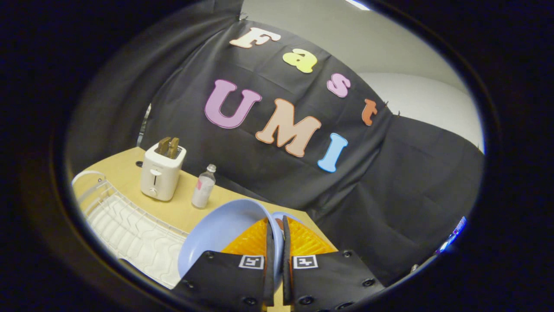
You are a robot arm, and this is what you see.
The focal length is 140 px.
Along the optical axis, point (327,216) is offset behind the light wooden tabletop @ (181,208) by 754 millimetres.
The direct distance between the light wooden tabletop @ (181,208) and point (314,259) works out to 536 millimetres.
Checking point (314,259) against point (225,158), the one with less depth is point (314,259).
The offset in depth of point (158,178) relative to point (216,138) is -465 millimetres.
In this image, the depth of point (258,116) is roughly 836 millimetres.
